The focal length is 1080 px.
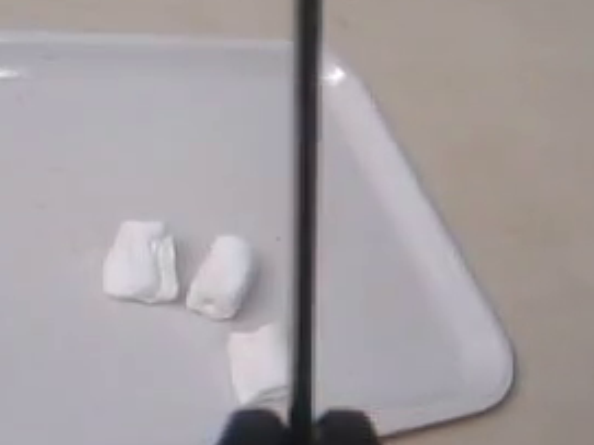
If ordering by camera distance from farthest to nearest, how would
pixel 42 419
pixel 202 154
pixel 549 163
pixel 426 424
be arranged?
pixel 549 163 → pixel 202 154 → pixel 426 424 → pixel 42 419

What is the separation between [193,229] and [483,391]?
0.13m

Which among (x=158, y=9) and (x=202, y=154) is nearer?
(x=202, y=154)

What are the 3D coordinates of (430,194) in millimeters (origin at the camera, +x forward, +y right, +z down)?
(485, 60, -13)

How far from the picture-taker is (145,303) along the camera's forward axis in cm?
38.1

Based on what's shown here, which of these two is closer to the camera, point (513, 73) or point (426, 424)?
point (426, 424)

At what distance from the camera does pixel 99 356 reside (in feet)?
1.18

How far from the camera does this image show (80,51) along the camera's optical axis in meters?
0.44

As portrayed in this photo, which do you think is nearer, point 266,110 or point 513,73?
point 266,110

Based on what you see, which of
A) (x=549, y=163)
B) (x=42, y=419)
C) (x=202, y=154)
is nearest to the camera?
(x=42, y=419)

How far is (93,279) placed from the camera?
379 mm

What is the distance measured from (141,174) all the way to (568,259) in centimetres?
20.5

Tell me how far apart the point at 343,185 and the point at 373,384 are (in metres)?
0.10

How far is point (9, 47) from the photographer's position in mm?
425

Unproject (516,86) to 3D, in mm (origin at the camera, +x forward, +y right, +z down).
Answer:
(567, 115, -72)

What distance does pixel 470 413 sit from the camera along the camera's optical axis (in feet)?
1.33

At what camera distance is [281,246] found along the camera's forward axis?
425mm

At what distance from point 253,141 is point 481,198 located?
0.12 m

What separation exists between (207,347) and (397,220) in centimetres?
11.9

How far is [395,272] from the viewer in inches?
17.46

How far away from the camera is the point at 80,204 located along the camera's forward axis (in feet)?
1.30

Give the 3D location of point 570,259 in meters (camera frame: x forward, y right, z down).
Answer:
(0.497, 0.126, 0.017)

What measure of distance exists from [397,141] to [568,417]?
0.15 m
